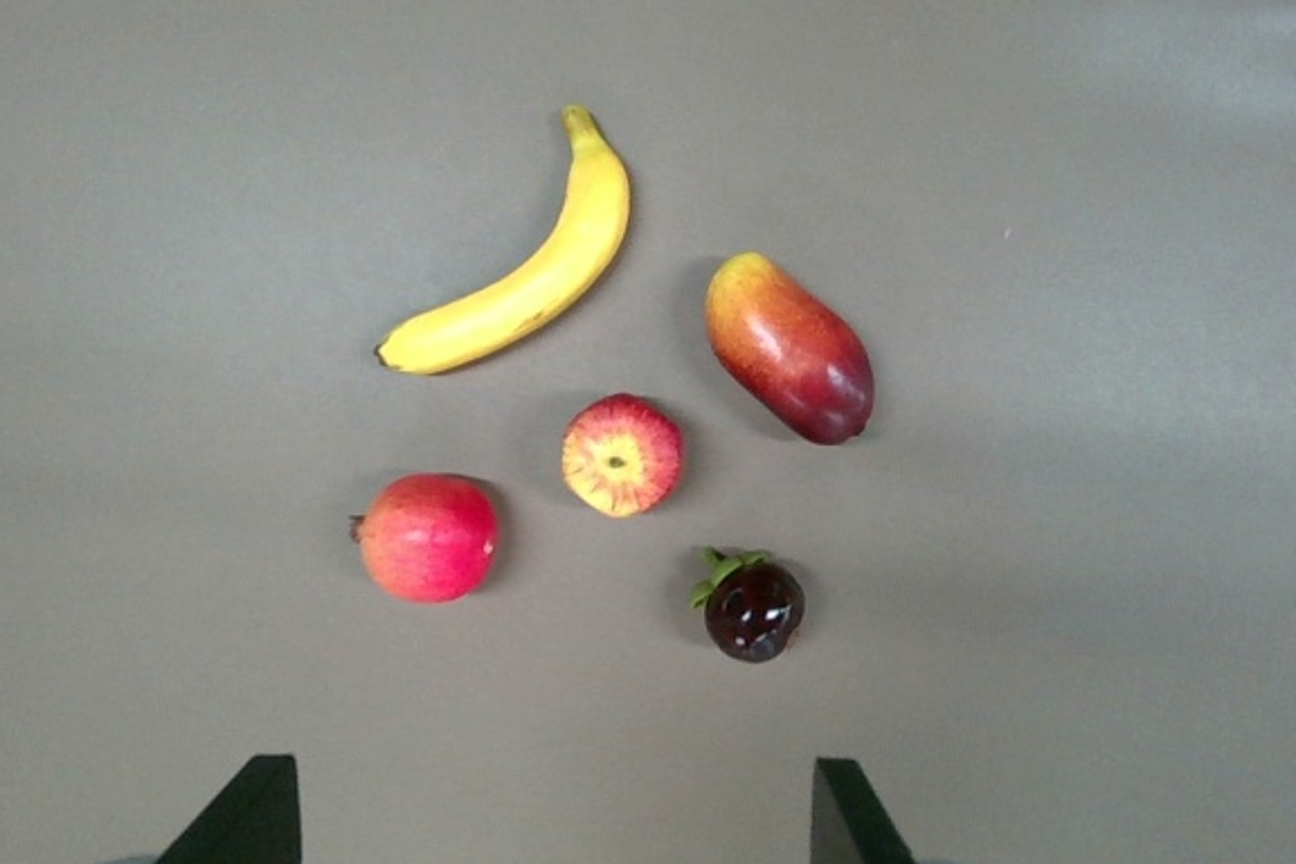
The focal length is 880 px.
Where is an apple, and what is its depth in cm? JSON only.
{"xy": [624, 457], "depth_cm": 48.1}
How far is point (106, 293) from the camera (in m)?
0.556
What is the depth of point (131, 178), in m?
0.545
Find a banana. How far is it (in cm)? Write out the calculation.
Position in the image: (525, 282)
Endpoints: (441, 372), (616, 151)
Size in pixels = √((616 − 441)² + (372 − 151)²) = 282 px
Real size ≈ 16.3 cm
Depth = focal length × real size / size in pixels = 880 × 16.3 / 282 = 50.9 cm
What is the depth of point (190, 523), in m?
0.572
